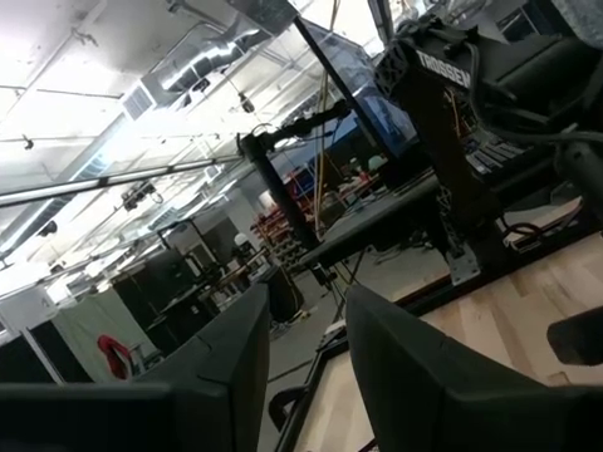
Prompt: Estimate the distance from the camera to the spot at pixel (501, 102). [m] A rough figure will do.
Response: 0.3 m

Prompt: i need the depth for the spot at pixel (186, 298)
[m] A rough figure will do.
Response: 4.7 m

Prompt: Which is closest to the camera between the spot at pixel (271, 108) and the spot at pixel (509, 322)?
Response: the spot at pixel (509, 322)

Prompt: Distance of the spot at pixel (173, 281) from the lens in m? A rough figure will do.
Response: 4.8 m

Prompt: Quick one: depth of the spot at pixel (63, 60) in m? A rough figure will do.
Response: 3.1 m

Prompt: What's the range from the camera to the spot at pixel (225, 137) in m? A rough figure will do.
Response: 5.3 m

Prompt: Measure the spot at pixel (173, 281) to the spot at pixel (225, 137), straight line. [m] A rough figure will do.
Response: 2.0 m

